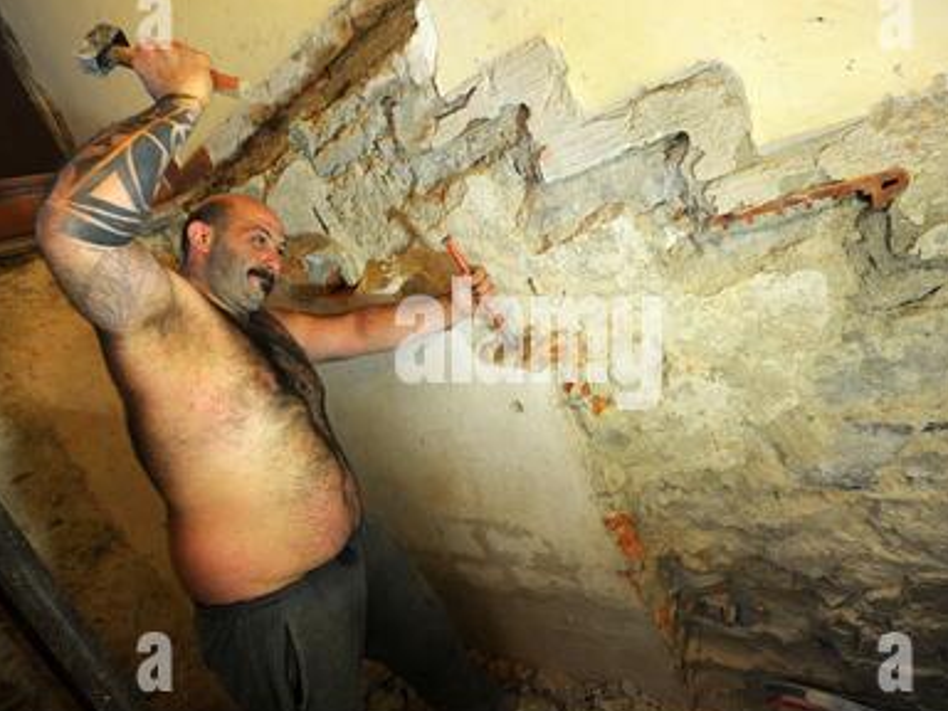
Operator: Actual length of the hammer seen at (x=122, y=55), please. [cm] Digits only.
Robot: 31.3
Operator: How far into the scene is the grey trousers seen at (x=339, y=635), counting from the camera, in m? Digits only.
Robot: 1.603
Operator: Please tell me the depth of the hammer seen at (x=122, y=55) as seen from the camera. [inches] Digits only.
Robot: 56.4
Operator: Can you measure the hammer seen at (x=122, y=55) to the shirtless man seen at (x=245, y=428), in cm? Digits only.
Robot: 74.6
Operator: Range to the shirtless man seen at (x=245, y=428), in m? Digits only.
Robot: 1.465
